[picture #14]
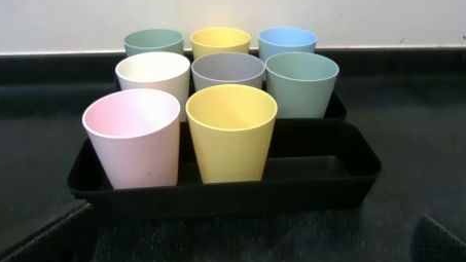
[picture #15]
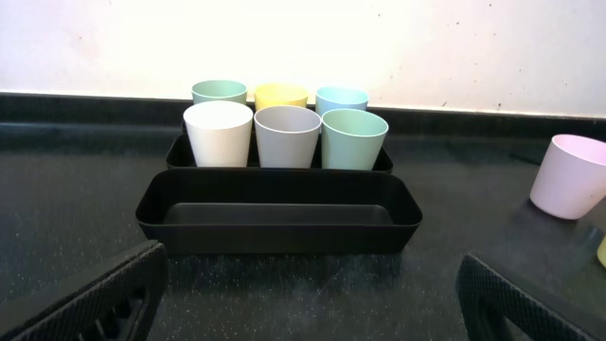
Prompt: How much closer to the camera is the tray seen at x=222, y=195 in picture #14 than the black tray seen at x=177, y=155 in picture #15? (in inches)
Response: 4.0

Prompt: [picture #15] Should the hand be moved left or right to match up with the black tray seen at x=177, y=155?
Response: left

